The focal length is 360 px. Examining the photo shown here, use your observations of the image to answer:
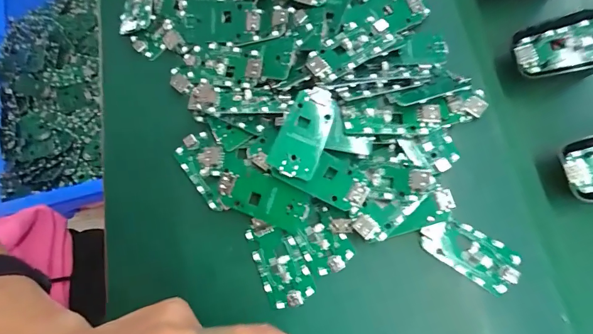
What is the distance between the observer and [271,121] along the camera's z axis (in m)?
0.26

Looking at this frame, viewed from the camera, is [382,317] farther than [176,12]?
No

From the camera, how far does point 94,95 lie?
2.223 ft

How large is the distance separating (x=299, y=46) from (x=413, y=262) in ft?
0.57

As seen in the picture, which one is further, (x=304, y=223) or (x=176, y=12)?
(x=176, y=12)

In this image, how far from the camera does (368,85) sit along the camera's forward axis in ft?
0.82

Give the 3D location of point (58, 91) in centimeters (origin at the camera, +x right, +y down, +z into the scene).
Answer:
(-44.0, -13.9, 66.3)

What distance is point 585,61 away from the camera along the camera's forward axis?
255 millimetres

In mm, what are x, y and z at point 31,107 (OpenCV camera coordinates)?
(-488, -109, 661)

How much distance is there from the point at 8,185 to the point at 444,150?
0.71m

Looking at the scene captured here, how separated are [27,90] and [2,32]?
0.629 ft

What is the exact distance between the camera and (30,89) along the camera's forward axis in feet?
2.17

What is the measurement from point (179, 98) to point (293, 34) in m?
0.10

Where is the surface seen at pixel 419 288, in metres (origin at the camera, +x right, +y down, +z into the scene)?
(0.085, 0.084, 0.247)

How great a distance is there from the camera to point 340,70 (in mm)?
253

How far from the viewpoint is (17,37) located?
0.68 meters

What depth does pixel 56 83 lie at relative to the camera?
0.66 meters

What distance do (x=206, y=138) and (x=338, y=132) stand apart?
10.0cm

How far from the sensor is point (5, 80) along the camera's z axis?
676 millimetres

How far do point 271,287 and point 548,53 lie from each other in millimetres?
260

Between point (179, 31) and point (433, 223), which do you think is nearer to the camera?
point (433, 223)
